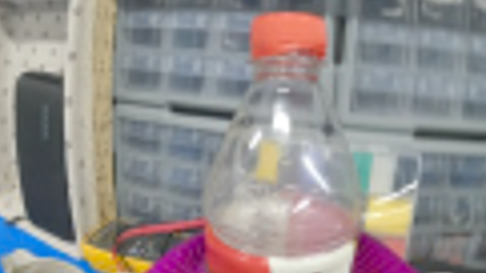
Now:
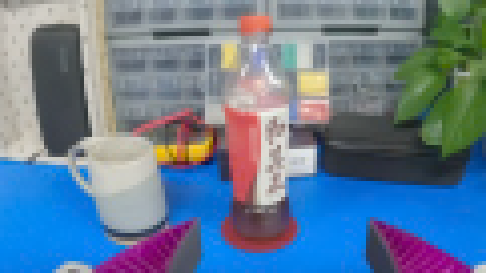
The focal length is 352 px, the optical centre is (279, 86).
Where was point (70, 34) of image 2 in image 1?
[55, 89]
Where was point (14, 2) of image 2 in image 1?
[19, 32]
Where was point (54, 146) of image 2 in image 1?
[35, 217]
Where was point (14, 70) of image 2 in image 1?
[13, 113]
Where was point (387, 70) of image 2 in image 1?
out of view
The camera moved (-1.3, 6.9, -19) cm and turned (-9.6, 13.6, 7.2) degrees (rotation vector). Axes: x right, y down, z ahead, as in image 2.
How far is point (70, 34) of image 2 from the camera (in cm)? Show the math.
In image 1: (55, 89)
Lens distortion: too large to triangulate
Depth: about 45.8 cm
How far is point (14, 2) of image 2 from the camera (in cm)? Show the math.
In image 1: (19, 32)
Lens distortion: too large to triangulate
Depth: about 49.6 cm
